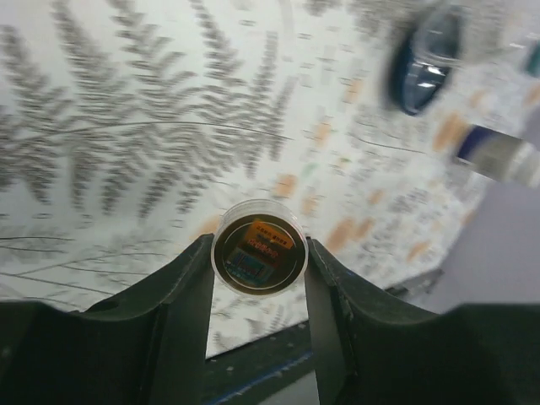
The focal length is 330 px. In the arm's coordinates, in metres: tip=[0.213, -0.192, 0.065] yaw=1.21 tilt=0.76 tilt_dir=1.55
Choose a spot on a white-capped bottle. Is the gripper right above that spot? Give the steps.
White-capped bottle: pixel (501, 156)
Where the gripper would land: (201, 199)
Error right in the picture ~ 0.333 m
Error up in the picture ~ -0.068 m (as if seen from straight overhead; perspective puts the point's pixel above the landing spot)
Picture right, in the arm's axes = (cos(yaw), sin(yaw)) = (cos(1.21), sin(1.21)) = (0.353, 0.936)
Picture up, in the arm's axes = (-sin(yaw), cos(yaw)) = (-0.936, 0.353)
Move = error right * picture right + error up * picture up = 0.333 * (0.353, 0.936) + (-0.068) * (-0.936, 0.353) = (0.181, 0.288) m
Goal = tip + move = (0.213, -0.192) + (0.181, 0.288) = (0.394, 0.096) m
Distance to move = sqrt(0.181**2 + 0.288**2) = 0.340 m
Lined up (within 0.02 m)? 0.340 >= 0.02, so no
